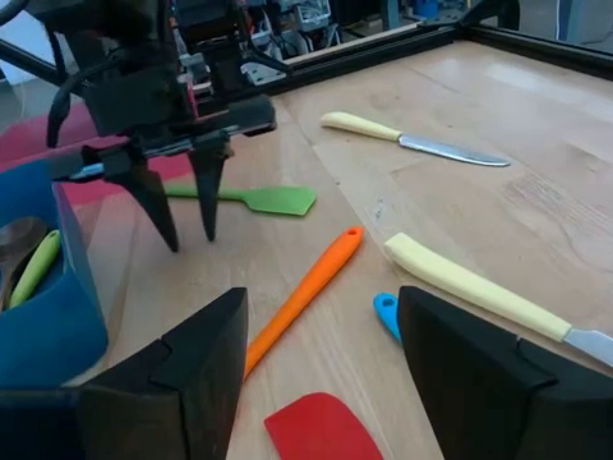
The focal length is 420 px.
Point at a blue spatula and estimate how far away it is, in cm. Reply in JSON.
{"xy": [385, 313], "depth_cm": 23.3}
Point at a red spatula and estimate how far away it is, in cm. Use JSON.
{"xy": [317, 428], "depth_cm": 19.2}
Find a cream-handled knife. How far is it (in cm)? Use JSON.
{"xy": [473, 297], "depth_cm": 22.9}
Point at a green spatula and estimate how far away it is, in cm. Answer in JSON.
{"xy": [253, 199], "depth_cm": 37.6}
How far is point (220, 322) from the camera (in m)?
0.082
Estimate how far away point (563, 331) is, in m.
0.198
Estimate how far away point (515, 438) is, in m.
0.061
